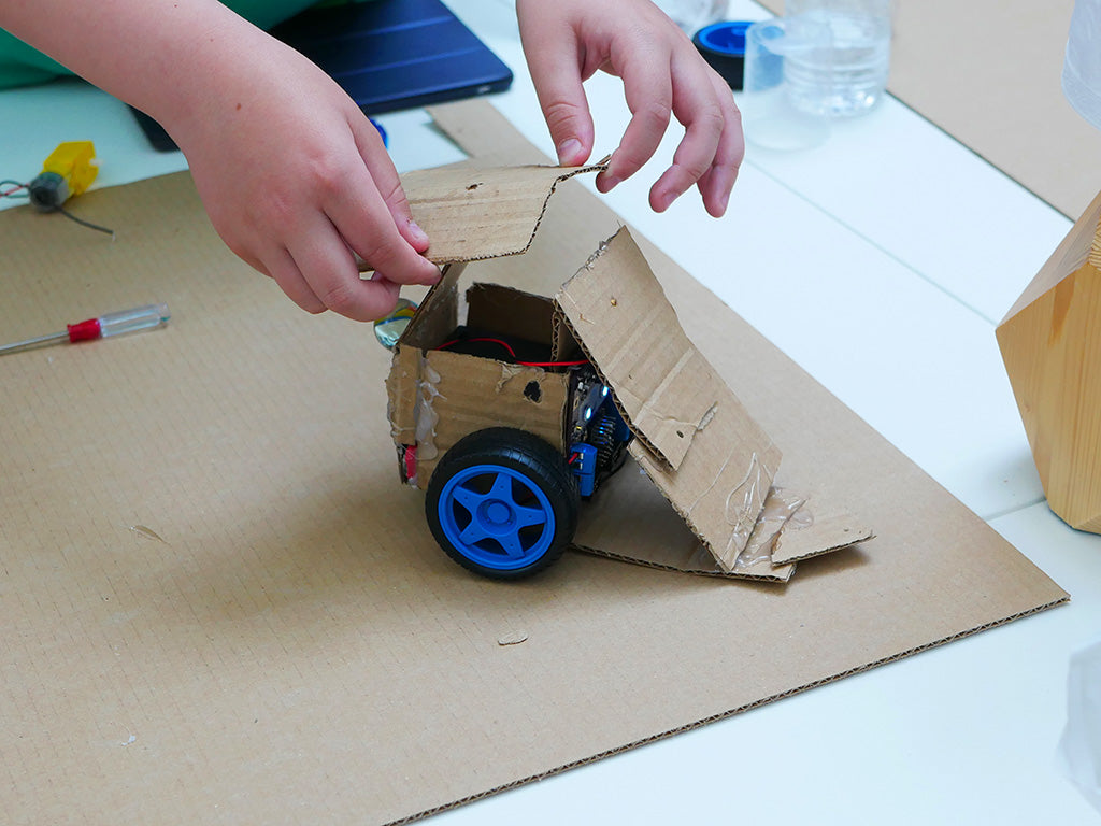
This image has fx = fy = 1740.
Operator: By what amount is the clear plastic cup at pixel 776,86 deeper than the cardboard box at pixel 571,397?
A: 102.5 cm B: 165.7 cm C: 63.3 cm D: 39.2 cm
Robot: D
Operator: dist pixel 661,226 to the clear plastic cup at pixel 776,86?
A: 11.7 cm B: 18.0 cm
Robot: B
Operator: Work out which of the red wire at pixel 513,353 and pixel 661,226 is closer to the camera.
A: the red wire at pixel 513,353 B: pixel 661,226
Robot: A
